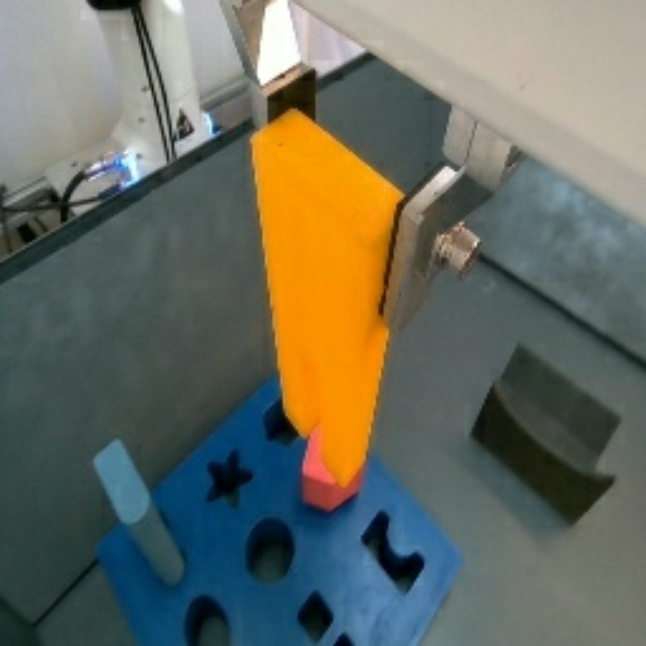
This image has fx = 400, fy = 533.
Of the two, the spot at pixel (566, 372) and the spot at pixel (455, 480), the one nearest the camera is the spot at pixel (455, 480).
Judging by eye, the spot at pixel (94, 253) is 39cm from the camera.
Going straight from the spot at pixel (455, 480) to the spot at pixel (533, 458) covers 8cm.
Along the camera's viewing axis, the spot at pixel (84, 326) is 38cm out.
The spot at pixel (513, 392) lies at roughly 48cm from the camera.
